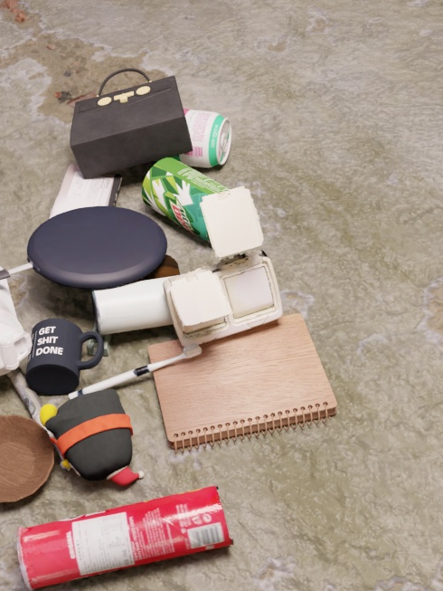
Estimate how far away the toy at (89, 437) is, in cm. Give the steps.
Endpoints: (98, 391), (124, 486)
True size ≈ 12.0 cm
Size in the image = sqrt((124 - 98)^2 + (486 - 391)^2) = 98 px
Focal length ≈ 830 px
Depth = focal length * true size / size in the image = 830 * 12.0 / 98 = 101.6 cm
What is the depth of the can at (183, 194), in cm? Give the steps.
Endpoints: (140, 192), (207, 230)
True size ≈ 11.6 cm
Size in the image = sqrt((207 - 140)^2 + (230 - 192)^2) = 77 px
Depth = focal length * true size / size in the image = 830 * 11.6 / 77 = 125.0 cm
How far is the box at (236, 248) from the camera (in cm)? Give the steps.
Endpoints: (205, 196), (244, 331)
True size ≈ 17.4 cm
Size in the image = sqrt((244 - 205)^2 + (331 - 196)^2) = 141 px
Depth = focal length * true size / size in the image = 830 * 17.4 / 141 = 102.4 cm
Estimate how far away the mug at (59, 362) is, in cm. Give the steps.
Endpoints: (29, 355), (103, 355)
True size ≈ 9.8 cm
Size in the image = 103 - 29 = 74 px
Depth = focal length * true size / size in the image = 830 * 9.8 / 74 = 109.9 cm
